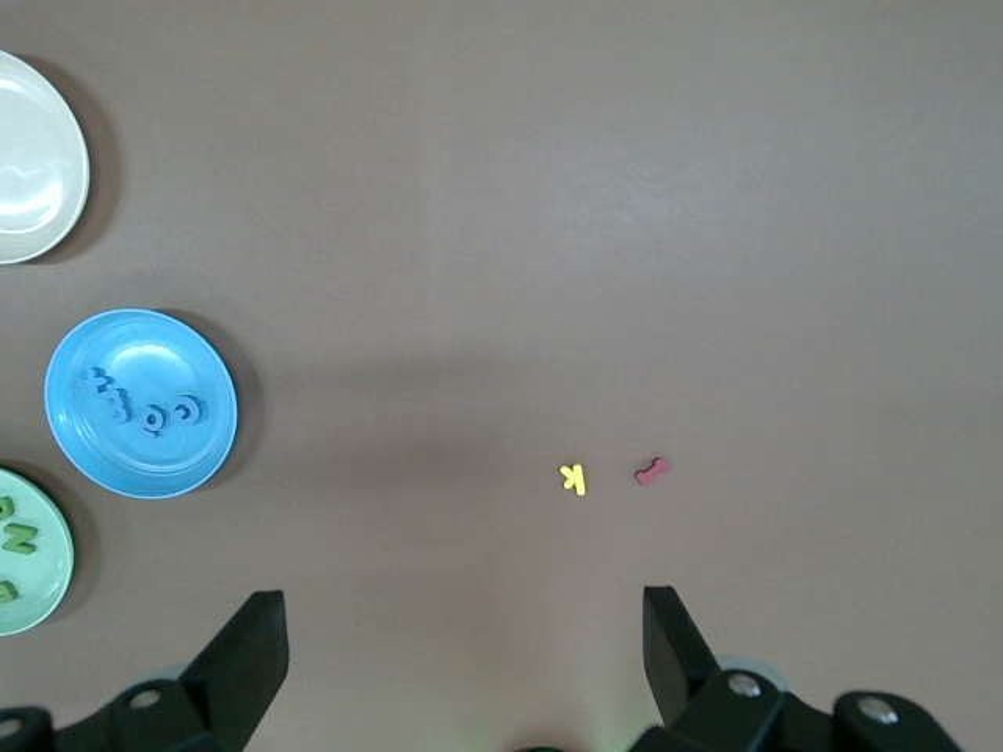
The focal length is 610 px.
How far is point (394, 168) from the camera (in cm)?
58.9
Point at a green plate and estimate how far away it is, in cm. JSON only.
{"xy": [36, 544], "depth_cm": 66.0}
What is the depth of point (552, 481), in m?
0.64
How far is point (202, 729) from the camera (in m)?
0.09
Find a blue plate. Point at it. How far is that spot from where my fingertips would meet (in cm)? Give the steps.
Where the fingertips would meet: at (465, 599), depth ≈ 16.4 cm
Blue plate: at (141, 398), depth ≈ 62.9 cm
Forward = object depth - fingertip depth = 62.9 - 16.4 = 46.5 cm
Right of the fingertips ≈ -36.9 cm
Down from the fingertips ≈ -3.9 cm
Straight-line distance = √(forward² + right² + down²) = √(46.5² + (-36.9)² + (-3.9)²) = 59.5 cm
